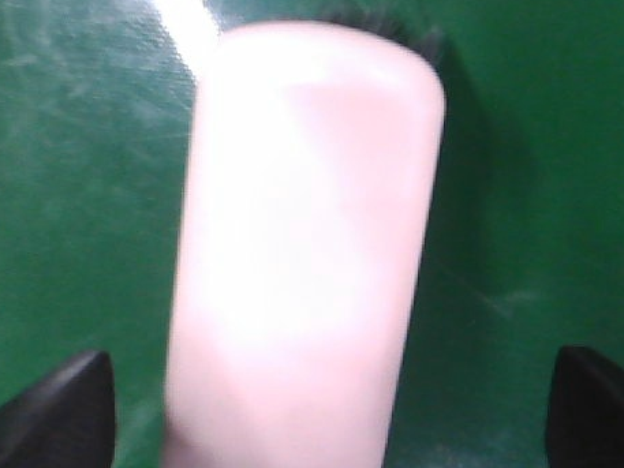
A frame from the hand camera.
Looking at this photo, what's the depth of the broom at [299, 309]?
roughly 4.1 in
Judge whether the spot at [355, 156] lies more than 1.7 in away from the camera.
yes
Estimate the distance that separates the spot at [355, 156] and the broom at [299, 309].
roughly 1.0 in
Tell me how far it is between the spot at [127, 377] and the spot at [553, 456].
roughly 4.3 in
